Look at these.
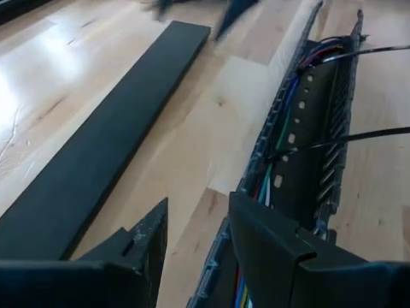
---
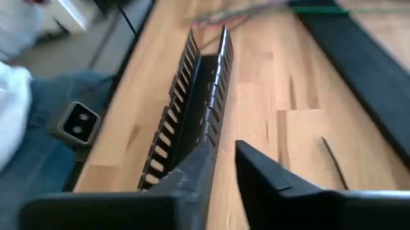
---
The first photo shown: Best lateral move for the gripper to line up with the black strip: left.
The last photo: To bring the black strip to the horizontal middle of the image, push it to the left.
